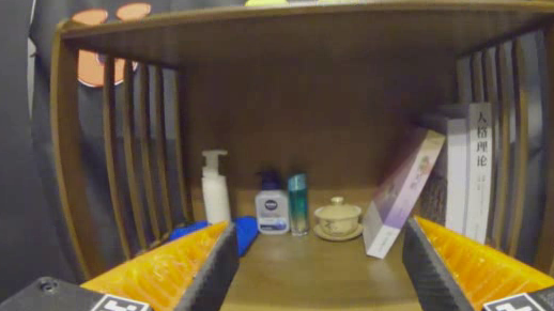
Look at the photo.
From the lens, the surface at (381, 176) is about 62.8 cm away.
From the lens, the surface at (242, 151) is about 66.5 cm away.
From the lens, the surface at (490, 177) is about 43.0 cm away.
From the lens, the surface at (49, 165) is about 103.2 cm away.
From the lens, the surface at (539, 86) is about 81.9 cm away.
From the lens, the surface at (374, 185) is about 63.3 cm away.
